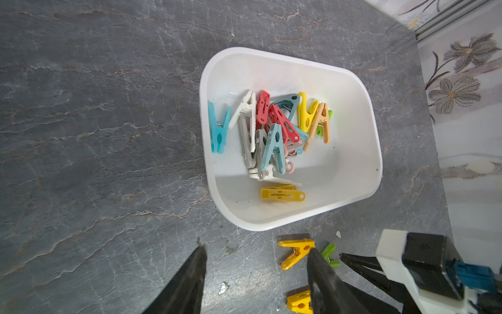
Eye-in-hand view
To have my jaws aim straight at the green clothespin at 330,111, which way in my camera view: up or down?
[A] down [B] up
Answer:
[B] up
What offset, measured in the gripper's frame, separates the fingertips from the pale teal clothespin at 218,130?
[A] 41 millimetres to the right, 22 millimetres down, 129 millimetres forward [B] 41 millimetres to the left, 22 millimetres up, 129 millimetres forward [C] 41 millimetres to the right, 22 millimetres up, 129 millimetres forward [D] 41 millimetres to the left, 22 millimetres down, 129 millimetres forward
Answer:
[B] 41 millimetres to the left, 22 millimetres up, 129 millimetres forward
Which is nearer to the fingers' tips: the yellow clothespin at 302,245 or the white storage box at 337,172?
[A] the white storage box [B] the yellow clothespin
Answer:
[B] the yellow clothespin
Along the gripper's pointing direction, would the green clothespin at 330,111 lie beyond a 320 millimetres advance?
[A] Yes [B] No
Answer:
[B] No
Which way must you shift to be aligned with the green clothespin at 330,111: left or right?
[A] left [B] right
Answer:
[B] right
